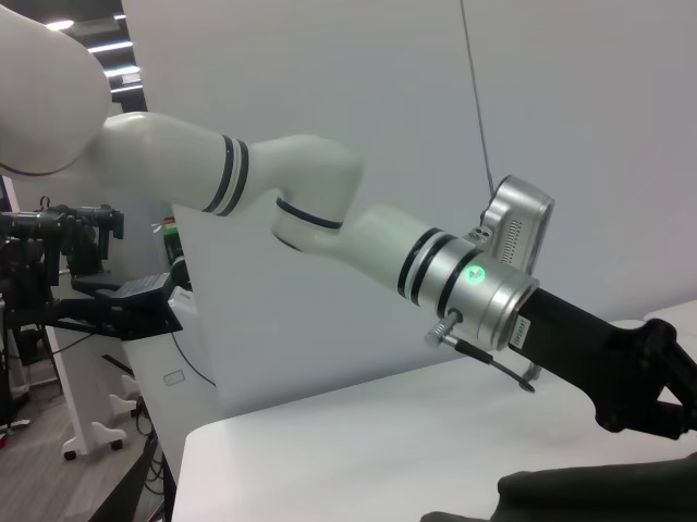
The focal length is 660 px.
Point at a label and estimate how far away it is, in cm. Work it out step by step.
Position in the image: (521, 326)
Endpoints: (515, 346), (524, 318)
Size in pixels = √((524 - 515)² + (346 - 318)²) = 29 px
Actual size ≈ 2.2 cm
Distance from the camera = focal length × actual size / size in pixels = 660 × 2.2 / 29 = 50.1 cm
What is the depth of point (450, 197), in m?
0.831
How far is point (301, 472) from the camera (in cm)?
61.2
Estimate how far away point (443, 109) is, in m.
0.813
